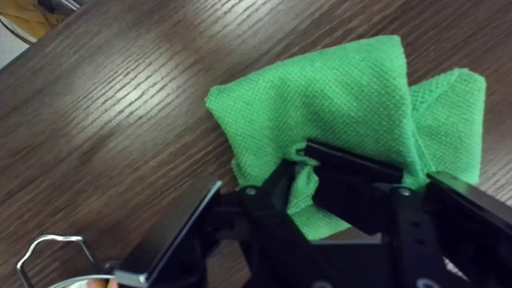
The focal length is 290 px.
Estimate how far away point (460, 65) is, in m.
0.172
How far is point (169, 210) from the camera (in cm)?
11.0
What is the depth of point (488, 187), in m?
0.180
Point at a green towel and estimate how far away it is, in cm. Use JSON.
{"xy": [340, 95], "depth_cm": 12.8}
